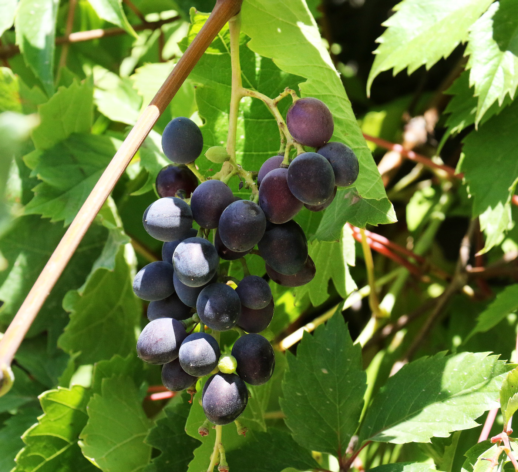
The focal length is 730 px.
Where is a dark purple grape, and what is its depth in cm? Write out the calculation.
Position in the image: (278, 197)
Endpoints: (271, 170), (283, 222)
Apparent size = sqrt((283 - 271)^2 + (222 - 170)^2) = 53 px
True size ≈ 1.8 cm
Distance from the camera = focal length * true size / apparent size = 730 * 1.8 / 53 = 24.8 cm
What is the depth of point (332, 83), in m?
0.283
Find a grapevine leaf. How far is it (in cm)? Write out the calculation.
Position in the image: (434, 398)
Endpoints: (359, 432), (513, 365)
Apparent size = sqrt((513 - 359)^2 + (432 - 365)^2) = 168 px
True size ≈ 6.8 cm
Distance from the camera = focal length * true size / apparent size = 730 * 6.8 / 168 = 29.5 cm
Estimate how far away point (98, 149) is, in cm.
39.9
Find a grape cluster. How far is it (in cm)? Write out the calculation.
Position in the image: (231, 240)
Endpoints: (177, 390), (296, 100)
Apparent size = sqrt((296 - 177)^2 + (390 - 100)^2) = 313 px
True size ≈ 10.8 cm
Distance from the camera = focal length * true size / apparent size = 730 * 10.8 / 313 = 25.2 cm
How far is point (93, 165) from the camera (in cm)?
39.4
